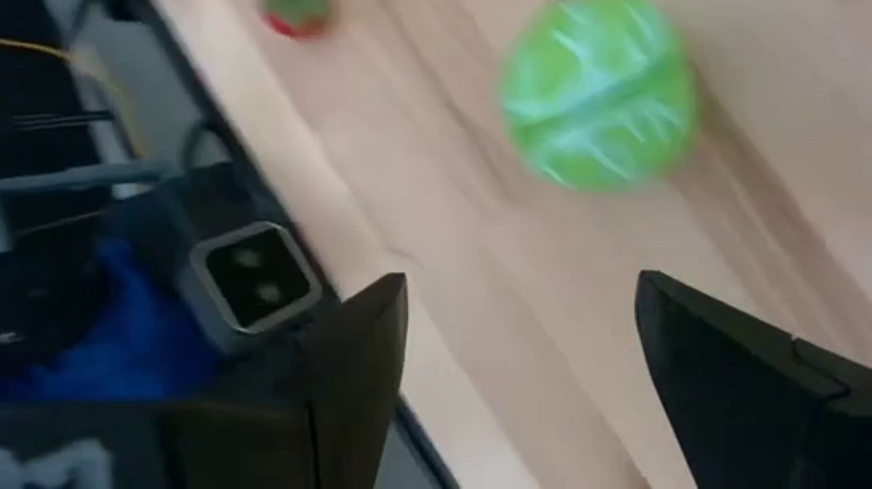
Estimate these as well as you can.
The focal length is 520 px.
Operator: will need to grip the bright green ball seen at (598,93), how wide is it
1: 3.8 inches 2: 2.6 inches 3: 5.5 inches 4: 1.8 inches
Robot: 4
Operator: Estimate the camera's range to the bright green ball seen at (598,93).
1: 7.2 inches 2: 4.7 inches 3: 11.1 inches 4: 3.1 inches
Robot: 2
